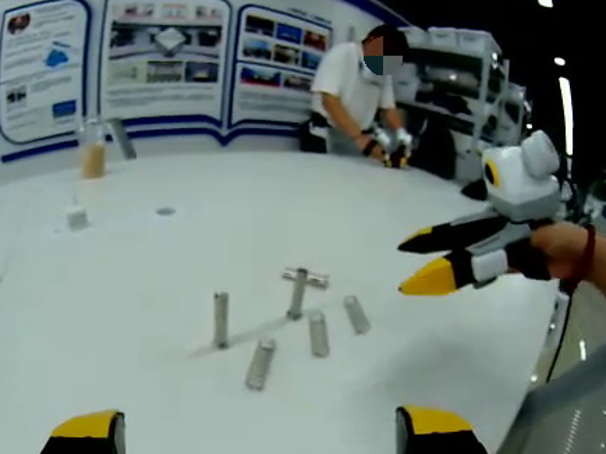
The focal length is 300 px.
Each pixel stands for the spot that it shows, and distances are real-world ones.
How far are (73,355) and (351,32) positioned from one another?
3.24 meters

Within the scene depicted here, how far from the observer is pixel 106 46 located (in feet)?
4.66

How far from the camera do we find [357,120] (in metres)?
1.57

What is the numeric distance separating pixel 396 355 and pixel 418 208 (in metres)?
0.66

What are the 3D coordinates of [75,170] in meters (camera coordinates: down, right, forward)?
(-0.227, -0.745, 0.772)

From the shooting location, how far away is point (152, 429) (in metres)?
0.15

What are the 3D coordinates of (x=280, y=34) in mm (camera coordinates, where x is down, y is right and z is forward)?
(-1693, -114, 2179)

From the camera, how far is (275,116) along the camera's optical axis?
251.2cm

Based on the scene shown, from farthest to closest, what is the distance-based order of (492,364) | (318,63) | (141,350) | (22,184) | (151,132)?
(318,63), (151,132), (22,184), (492,364), (141,350)

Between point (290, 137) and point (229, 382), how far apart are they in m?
2.68

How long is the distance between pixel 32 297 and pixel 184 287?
201 mm

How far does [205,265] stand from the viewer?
37.2 cm

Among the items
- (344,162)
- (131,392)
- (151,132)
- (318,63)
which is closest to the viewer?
(131,392)

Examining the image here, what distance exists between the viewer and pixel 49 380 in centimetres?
15.5

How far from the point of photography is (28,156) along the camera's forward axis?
1348 mm

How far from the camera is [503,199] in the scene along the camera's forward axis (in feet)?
0.74

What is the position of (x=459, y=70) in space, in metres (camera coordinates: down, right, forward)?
(-1.543, 1.537, 2.268)

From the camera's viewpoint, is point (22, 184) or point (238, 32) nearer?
point (22, 184)

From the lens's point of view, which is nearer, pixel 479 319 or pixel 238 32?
pixel 479 319

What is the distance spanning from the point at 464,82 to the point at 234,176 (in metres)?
3.42

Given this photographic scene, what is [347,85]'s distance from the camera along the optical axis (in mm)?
1455

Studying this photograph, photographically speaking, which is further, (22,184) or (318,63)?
(318,63)

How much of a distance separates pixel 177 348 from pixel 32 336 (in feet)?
0.54
